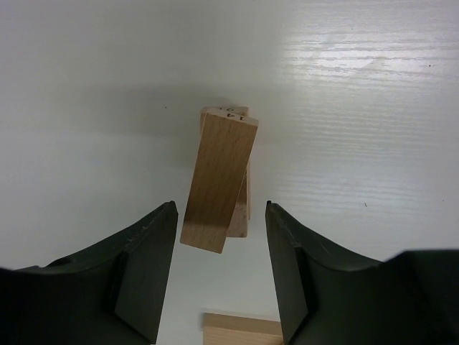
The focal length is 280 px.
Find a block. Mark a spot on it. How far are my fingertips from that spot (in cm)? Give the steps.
Where the fingertips would meet: pixel (219, 208), depth ≈ 14.9 cm
Block: pixel (228, 133), depth ≈ 13.0 cm
Forward = object depth - fingertip depth = 13.0 - 14.9 = -1.9 cm
Right of the fingertips ≈ 0.5 cm
Down from the fingertips ≈ -3.7 cm
Distance = √(forward² + right² + down²) = √((-1.9)² + 0.5² + (-3.7)²) = 4.2 cm
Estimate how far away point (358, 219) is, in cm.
20.3
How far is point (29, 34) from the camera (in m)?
0.175
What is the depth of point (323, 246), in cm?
8.6
